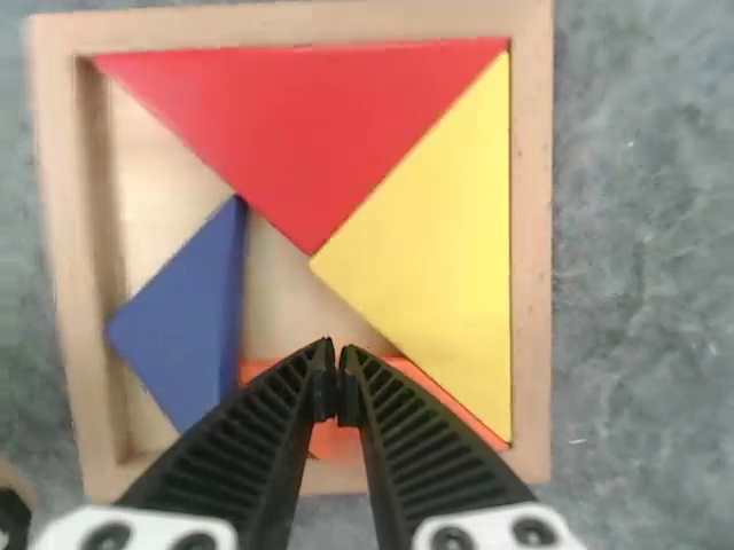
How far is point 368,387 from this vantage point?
111 millimetres

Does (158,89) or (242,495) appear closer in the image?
(242,495)

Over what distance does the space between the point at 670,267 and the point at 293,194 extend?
3.88 inches

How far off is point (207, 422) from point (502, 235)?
0.259ft

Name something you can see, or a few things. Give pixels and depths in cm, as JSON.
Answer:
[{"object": "square wooden tray", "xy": [530, 229], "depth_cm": 12.6}, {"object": "yellow triangle", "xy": [442, 276], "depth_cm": 12.9}, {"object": "red triangle", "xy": [311, 127], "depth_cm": 12.3}, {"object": "dark blue triangle", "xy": [185, 327], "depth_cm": 12.8}]

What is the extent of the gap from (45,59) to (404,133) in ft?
0.282

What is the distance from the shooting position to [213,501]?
0.080 meters

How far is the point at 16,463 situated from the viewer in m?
0.142

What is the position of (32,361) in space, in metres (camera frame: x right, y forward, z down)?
(-0.092, 0.138, 0.023)

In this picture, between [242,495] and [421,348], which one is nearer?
[242,495]

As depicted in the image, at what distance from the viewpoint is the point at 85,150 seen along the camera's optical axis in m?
0.125

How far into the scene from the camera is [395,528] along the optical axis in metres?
0.079

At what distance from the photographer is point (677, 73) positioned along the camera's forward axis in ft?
0.422

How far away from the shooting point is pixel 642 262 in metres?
0.135

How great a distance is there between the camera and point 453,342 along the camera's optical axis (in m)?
0.132

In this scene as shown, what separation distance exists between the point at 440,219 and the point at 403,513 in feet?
0.229

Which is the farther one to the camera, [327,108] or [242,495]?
[327,108]

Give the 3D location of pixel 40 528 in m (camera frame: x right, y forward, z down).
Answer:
(-0.095, 0.145, 0.071)
